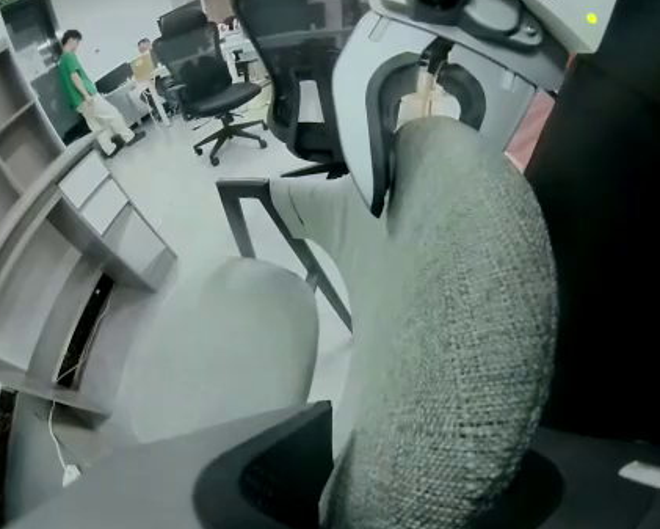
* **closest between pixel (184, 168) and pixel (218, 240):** pixel (218, 240)
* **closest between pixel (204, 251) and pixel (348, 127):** pixel (348, 127)
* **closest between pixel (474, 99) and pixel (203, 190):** pixel (474, 99)
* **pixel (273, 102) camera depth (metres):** 0.97
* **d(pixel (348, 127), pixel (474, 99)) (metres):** 0.07
